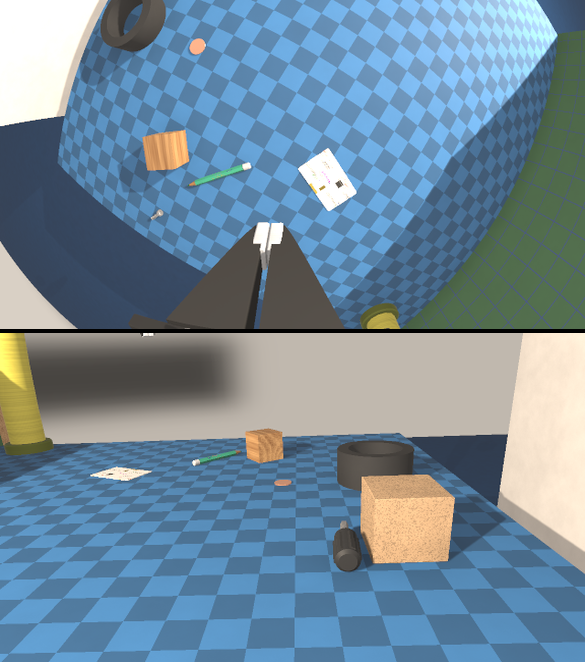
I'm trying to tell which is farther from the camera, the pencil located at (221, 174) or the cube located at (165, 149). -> the pencil
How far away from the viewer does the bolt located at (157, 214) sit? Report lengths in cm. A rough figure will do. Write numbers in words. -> thirty-four centimetres
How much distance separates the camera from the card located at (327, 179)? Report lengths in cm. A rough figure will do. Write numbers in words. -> thirty-four centimetres
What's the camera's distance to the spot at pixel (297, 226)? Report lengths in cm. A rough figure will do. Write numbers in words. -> thirty-six centimetres
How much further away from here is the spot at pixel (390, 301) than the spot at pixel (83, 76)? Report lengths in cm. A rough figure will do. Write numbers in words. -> twelve centimetres
